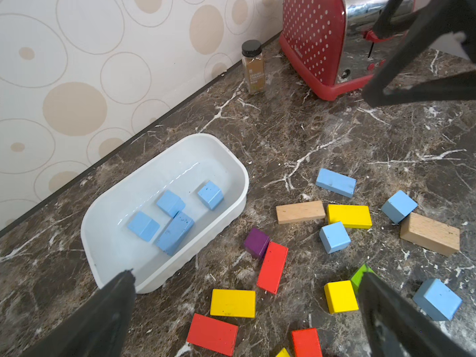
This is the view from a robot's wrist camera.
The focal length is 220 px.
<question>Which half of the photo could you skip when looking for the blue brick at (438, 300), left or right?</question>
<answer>left</answer>
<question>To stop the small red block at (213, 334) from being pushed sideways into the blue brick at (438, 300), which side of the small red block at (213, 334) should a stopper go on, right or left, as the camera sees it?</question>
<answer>right</answer>
